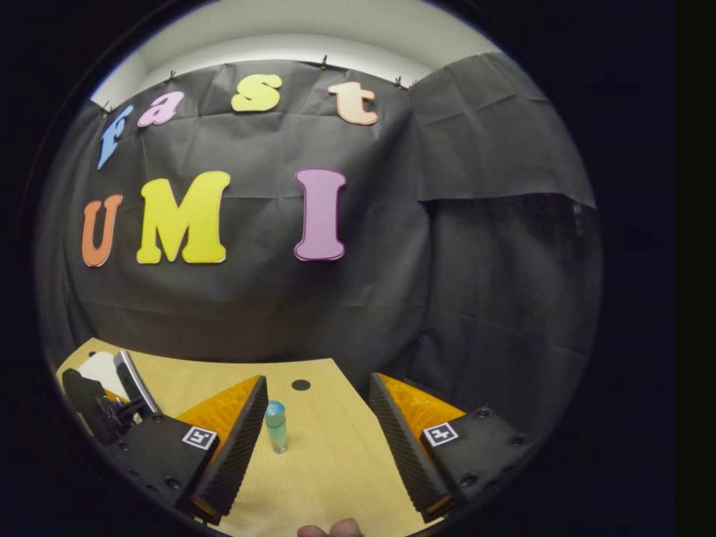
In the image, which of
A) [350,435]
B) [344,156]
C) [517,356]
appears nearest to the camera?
[350,435]

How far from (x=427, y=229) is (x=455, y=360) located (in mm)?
535

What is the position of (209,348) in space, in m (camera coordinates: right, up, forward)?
(-0.471, -0.288, 0.638)

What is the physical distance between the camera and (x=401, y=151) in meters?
0.829

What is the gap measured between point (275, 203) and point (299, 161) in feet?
0.584

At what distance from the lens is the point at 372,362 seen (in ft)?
2.826

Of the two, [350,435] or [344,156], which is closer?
[350,435]

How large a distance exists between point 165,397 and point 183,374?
133mm

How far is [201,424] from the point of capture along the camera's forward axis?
0.206 ft

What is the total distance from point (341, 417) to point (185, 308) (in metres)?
0.578

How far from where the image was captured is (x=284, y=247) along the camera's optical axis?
27.42 inches

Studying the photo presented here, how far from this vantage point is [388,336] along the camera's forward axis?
0.873 meters

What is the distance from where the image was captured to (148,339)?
21.58 inches

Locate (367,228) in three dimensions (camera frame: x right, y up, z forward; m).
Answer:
(0.034, 0.150, 0.796)

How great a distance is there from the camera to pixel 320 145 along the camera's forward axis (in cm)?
70.7

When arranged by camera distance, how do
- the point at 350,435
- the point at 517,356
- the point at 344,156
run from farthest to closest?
1. the point at 344,156
2. the point at 517,356
3. the point at 350,435

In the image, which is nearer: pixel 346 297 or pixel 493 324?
pixel 493 324

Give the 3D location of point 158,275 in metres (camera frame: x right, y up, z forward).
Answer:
(-0.598, -0.008, 0.559)

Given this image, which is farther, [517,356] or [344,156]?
[344,156]

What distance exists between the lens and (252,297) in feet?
2.215

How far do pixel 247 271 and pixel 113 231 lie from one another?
508 millimetres

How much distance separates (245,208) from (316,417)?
67.6 cm

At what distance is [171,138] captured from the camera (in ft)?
1.678
